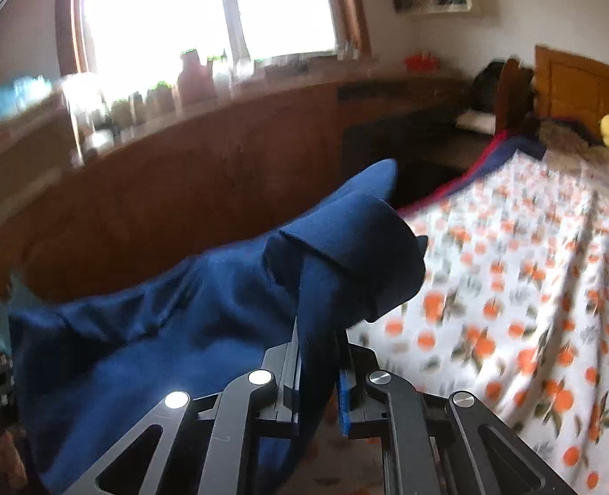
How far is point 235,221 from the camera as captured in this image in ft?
2.735

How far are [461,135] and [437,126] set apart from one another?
0.210 meters

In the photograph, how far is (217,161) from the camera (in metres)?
0.721

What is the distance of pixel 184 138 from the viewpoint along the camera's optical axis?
2.094 feet

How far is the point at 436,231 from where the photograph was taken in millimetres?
405

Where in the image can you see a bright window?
(214, 5)

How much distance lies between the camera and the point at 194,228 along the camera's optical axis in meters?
0.758

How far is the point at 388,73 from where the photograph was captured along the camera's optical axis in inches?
38.26

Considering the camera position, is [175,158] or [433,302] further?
[175,158]

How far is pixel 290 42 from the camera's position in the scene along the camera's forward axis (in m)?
1.178

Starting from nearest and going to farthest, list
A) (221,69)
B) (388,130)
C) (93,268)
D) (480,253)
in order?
(480,253) → (93,268) → (221,69) → (388,130)

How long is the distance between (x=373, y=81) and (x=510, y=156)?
2.020 ft

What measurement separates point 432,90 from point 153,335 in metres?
1.532

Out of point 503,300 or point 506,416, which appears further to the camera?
point 503,300

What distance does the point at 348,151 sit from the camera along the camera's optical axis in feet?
3.261

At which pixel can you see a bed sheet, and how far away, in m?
(540, 287), 0.245 m

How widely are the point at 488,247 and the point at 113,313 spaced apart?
1.593 ft

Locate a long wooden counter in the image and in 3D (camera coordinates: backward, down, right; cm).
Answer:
(187, 186), at (-69.9, -17.1, -32.7)

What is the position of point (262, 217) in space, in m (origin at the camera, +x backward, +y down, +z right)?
(-0.888, -0.099, -0.138)

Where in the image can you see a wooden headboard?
(593, 89)

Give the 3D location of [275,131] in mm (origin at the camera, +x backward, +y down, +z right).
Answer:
(-791, -361, -94)
